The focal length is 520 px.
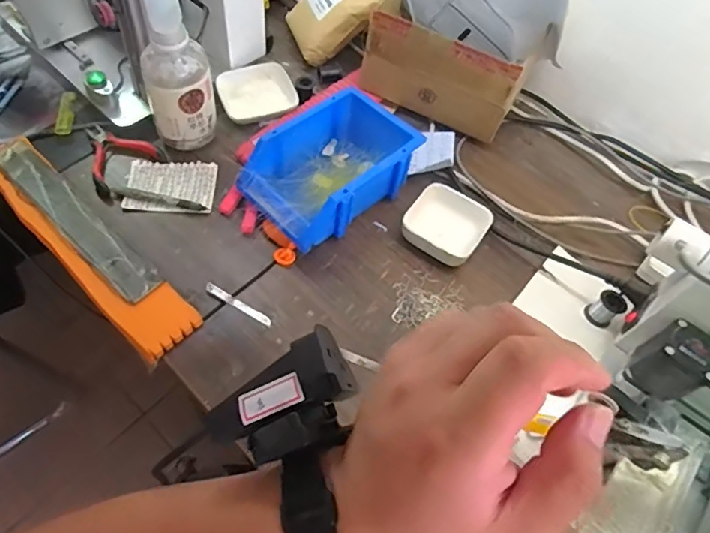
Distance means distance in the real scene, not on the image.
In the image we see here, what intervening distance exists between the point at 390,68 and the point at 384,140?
4.58 inches

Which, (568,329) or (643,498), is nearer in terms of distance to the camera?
(643,498)

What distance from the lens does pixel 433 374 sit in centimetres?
21.4

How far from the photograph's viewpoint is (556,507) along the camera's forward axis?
0.707ft

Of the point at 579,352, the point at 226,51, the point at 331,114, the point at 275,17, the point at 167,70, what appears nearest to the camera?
the point at 579,352

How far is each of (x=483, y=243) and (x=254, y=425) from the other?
0.413 m

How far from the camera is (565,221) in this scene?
62.4 cm

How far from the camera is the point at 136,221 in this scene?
0.580 m

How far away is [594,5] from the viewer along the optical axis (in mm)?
644

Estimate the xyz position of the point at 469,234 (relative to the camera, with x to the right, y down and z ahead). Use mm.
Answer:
(123, -37, 586)

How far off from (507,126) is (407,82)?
0.158 meters

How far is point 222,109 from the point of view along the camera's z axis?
67.8cm

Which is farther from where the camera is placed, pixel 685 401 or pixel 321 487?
pixel 685 401

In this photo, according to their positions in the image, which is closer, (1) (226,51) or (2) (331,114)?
(2) (331,114)

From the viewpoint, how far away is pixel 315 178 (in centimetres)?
62.9

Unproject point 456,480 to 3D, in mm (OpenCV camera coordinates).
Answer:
(36, 76, 199)

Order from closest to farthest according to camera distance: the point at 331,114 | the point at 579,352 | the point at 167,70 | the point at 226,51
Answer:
the point at 579,352 < the point at 167,70 < the point at 331,114 < the point at 226,51

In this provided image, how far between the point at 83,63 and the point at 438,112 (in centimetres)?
50.0

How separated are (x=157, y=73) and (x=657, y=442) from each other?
1.858 ft

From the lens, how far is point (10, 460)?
104.9 centimetres

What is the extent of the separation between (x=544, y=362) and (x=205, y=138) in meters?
0.553

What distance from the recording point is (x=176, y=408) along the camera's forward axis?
115.3 cm

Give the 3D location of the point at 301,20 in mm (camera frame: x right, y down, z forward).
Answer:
(-84, -376, 765)
